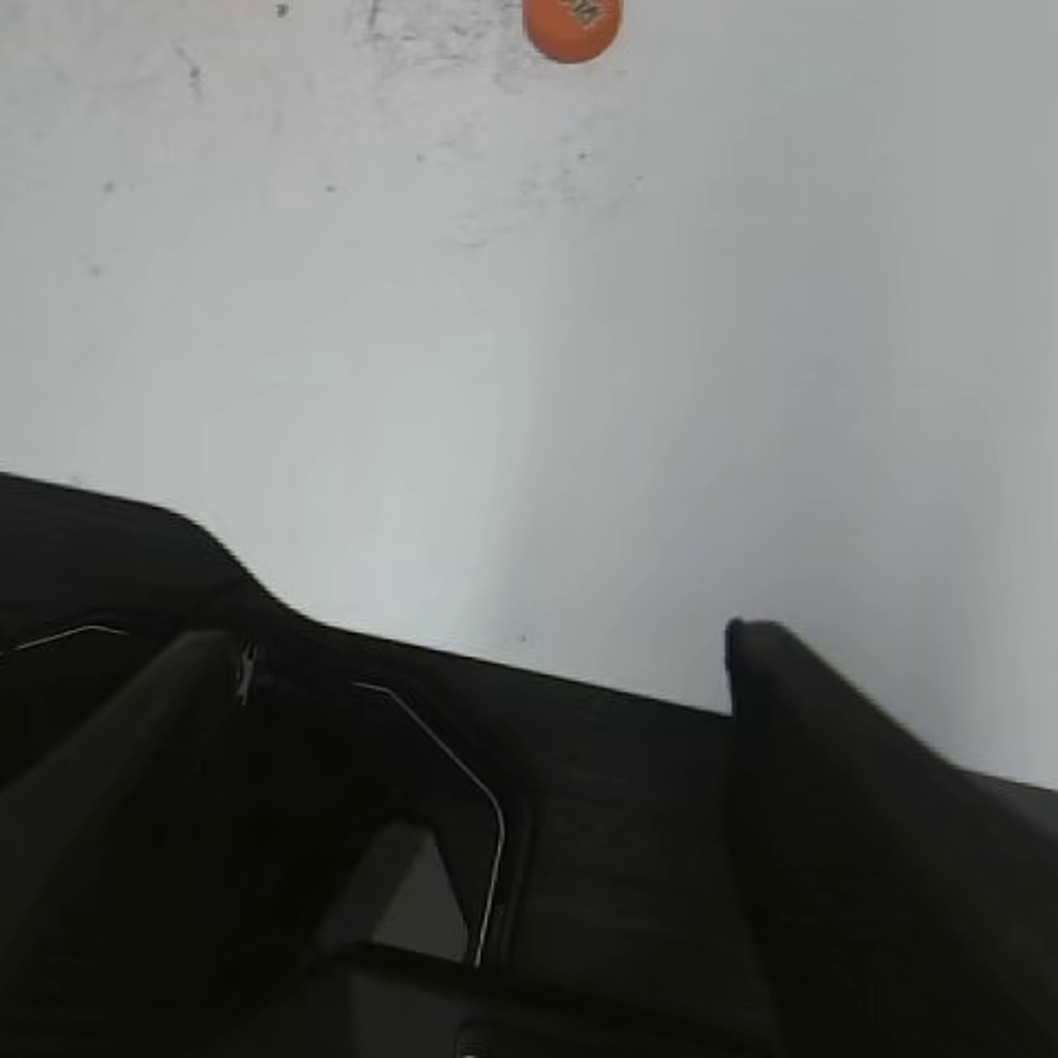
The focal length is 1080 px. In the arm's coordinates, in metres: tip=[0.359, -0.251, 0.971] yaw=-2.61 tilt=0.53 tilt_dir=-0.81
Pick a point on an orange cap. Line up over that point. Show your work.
Orange cap: pixel (571, 31)
Spot straight below the gripper: (554, 632)
Offset right in the picture ≈ 0.007 m
Offset up in the picture ≈ 0.175 m
Picture right, in the arm's axes = (cos(yaw), sin(yaw)) = (cos(-2.61), sin(-2.61)) = (-0.862, -0.507)
Picture up, in the arm's axes = (-sin(yaw), cos(yaw)) = (0.507, -0.862)
Move = offset right * picture right + offset up * picture up = 0.007 * (-0.862, -0.507) + 0.175 * (0.507, -0.862) = (0.083, -0.154) m
Goal = tip + move = (0.359, -0.251) + (0.083, -0.154) = (0.442, -0.405) m
Length of the move = sqrt(0.083^2 + (-0.154)^2) = 0.175 m
Lined up before moving (within 0.02 m)? 0.175 >= 0.02, so no
